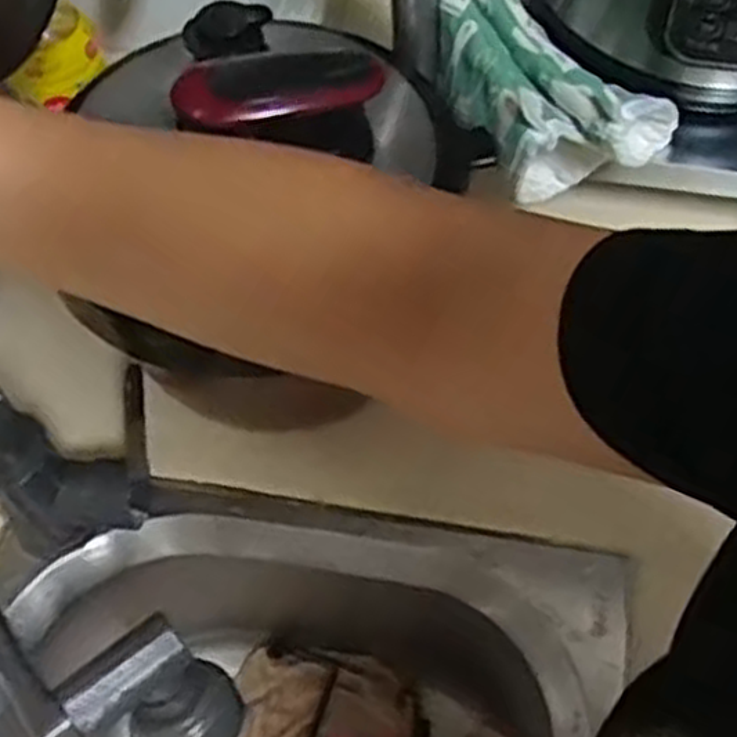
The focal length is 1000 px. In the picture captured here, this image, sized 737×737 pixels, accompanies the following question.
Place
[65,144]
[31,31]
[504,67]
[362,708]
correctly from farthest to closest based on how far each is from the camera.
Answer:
[362,708] → [504,67] → [31,31] → [65,144]

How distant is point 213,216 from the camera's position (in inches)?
14.04

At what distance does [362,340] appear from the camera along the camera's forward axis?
368mm

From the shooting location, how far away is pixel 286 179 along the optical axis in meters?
0.358

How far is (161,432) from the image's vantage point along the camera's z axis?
2.246 feet

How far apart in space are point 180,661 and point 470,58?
39.9 cm

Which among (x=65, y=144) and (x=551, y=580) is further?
(x=551, y=580)

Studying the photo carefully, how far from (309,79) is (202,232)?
22.5cm

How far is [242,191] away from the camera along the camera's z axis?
356mm

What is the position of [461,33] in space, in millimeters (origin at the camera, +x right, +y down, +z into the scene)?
(60, -214, 625)

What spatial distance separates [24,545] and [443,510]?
0.266 metres

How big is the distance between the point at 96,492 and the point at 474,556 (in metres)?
0.238

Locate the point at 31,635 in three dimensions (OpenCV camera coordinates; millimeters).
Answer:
(-203, 161, 638)

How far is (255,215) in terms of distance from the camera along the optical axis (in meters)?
0.358

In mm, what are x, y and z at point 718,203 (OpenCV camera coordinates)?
(261, -123, 718)

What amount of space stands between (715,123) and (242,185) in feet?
1.567

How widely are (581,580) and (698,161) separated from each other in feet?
1.007

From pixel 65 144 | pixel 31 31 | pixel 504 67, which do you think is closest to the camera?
pixel 65 144

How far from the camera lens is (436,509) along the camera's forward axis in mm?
653

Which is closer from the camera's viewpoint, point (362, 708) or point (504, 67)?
point (504, 67)

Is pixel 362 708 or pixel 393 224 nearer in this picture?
pixel 393 224

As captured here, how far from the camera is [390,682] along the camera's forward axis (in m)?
0.780

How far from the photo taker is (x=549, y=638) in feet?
2.068
